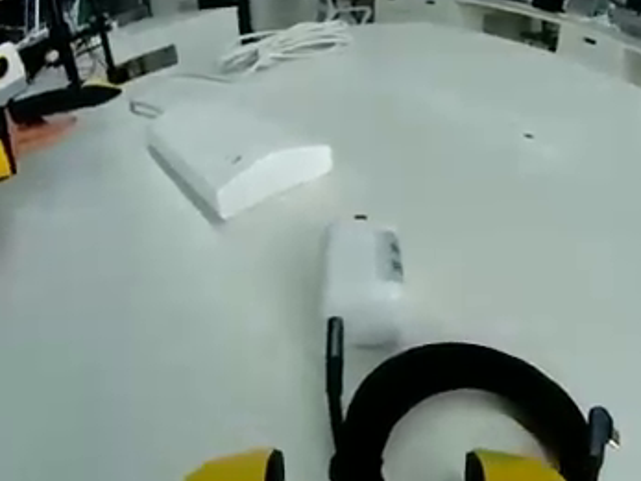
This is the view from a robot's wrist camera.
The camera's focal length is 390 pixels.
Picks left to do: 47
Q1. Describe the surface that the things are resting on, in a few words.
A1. A plain, pale tabletop.

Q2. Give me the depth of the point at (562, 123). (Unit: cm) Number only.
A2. 36.4

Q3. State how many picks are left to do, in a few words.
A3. 47 picks

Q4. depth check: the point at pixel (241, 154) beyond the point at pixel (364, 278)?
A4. yes

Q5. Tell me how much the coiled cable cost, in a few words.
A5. Can't tell from the photo.

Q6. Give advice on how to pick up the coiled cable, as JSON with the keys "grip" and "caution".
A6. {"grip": "pinch the bundled coil across its thickness", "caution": "avoid pulling on the plug ends"}

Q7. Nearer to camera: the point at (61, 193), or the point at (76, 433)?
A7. point at (76, 433)

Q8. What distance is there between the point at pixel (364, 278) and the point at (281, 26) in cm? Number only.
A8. 490.2

